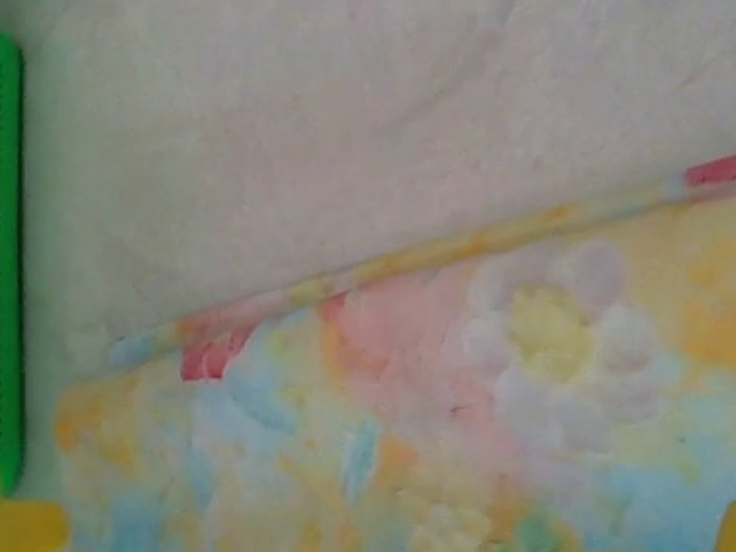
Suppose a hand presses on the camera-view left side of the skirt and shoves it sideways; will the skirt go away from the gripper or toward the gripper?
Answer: Away from the gripper.
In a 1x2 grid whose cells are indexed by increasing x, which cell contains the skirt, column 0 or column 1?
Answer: Column 1.
